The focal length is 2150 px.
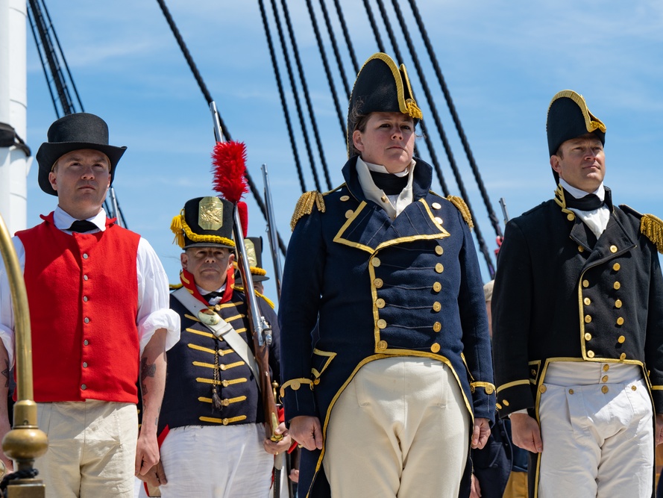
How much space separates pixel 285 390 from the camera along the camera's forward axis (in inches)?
283

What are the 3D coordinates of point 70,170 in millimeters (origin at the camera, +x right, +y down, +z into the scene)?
(-971, -291, 8005)

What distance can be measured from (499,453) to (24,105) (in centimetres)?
1250

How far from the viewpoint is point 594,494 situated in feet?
25.7

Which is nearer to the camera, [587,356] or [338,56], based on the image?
[587,356]

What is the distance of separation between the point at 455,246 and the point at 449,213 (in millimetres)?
217

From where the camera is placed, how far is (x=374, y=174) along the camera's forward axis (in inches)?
300

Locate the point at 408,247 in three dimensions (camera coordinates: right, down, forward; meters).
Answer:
(0.26, -0.01, 7.30)

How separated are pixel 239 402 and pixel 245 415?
0.07 meters

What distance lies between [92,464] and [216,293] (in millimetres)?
3552

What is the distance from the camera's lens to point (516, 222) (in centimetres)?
854

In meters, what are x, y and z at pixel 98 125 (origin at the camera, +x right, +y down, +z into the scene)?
(-0.89, -0.47, 8.19)

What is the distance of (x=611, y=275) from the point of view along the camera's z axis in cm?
827

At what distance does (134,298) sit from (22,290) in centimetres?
286

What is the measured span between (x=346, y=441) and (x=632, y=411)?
139 centimetres

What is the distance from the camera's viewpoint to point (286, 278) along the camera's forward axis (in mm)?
7343

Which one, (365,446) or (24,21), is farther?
(24,21)

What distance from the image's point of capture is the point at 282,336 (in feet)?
23.9

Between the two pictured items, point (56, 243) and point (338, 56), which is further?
point (338, 56)

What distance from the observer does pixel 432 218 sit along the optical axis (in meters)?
7.52

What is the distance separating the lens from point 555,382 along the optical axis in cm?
809
